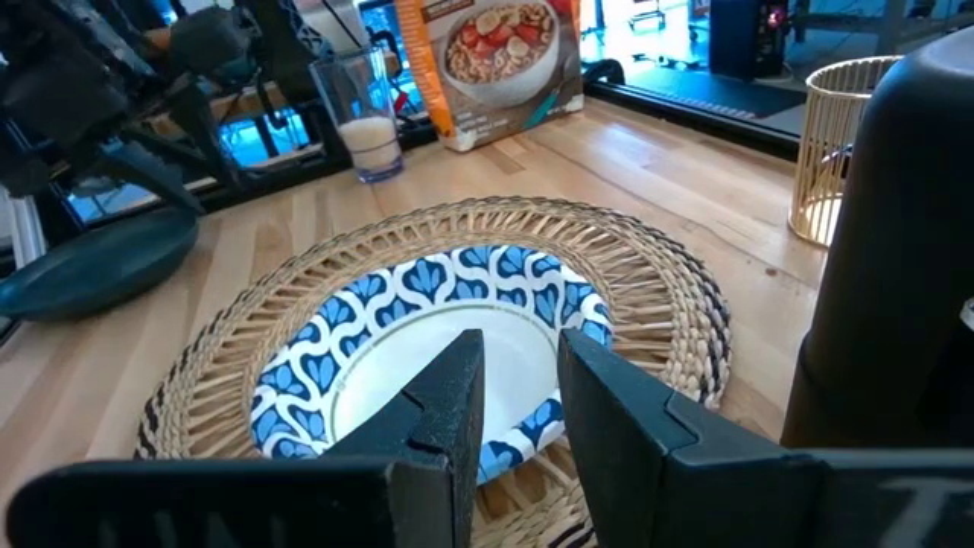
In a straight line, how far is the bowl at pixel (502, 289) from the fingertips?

~21.0 cm

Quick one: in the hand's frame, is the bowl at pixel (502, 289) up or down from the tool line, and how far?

down by 6.6 cm

